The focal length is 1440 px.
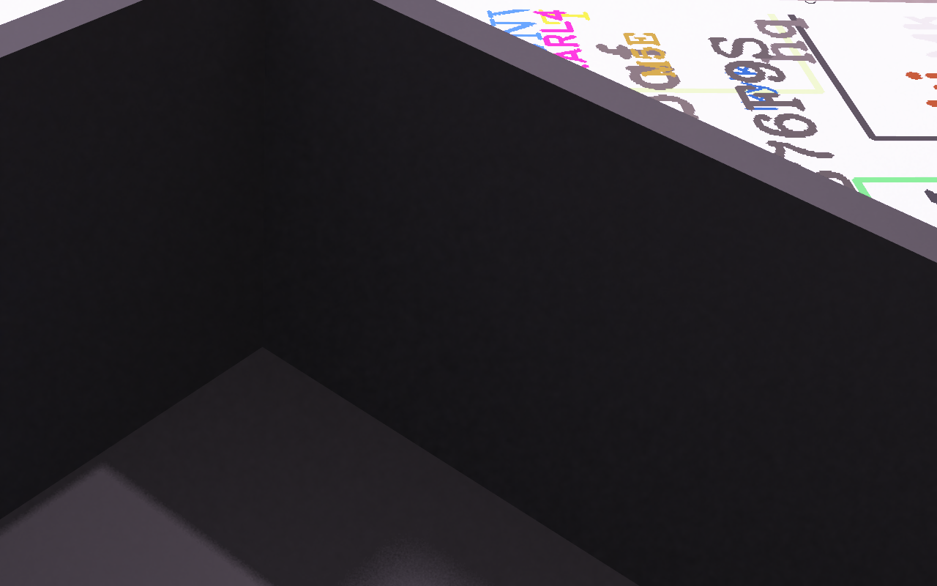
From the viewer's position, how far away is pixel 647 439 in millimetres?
316

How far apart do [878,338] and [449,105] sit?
0.103m

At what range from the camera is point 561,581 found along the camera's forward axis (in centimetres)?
33.9

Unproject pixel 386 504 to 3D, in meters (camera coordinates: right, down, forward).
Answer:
(-0.020, 0.052, 0.353)

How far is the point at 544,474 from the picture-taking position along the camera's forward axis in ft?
1.127

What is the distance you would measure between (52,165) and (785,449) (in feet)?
0.531

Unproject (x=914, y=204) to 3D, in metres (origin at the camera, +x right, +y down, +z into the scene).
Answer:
(0.151, -0.030, 0.488)

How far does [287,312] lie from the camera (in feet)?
1.246

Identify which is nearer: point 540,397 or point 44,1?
point 540,397

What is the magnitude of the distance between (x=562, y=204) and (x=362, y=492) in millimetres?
98

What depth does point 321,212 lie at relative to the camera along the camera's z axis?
35.2 cm

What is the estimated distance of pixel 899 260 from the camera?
0.256 m

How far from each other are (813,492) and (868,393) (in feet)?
0.098

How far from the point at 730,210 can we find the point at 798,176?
1.4cm

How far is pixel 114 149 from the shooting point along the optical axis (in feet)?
1.024

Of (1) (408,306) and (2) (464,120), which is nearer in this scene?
(2) (464,120)

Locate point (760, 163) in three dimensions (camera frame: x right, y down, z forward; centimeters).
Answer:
(5.5, -2.4, 27.1)

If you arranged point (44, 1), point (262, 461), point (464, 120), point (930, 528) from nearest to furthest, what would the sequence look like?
1. point (930, 528)
2. point (464, 120)
3. point (262, 461)
4. point (44, 1)

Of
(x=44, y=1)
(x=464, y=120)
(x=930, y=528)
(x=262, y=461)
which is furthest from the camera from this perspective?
(x=44, y=1)

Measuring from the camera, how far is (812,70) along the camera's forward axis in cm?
55.6

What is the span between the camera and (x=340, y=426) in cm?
37.3

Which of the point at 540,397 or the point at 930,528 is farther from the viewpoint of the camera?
the point at 540,397
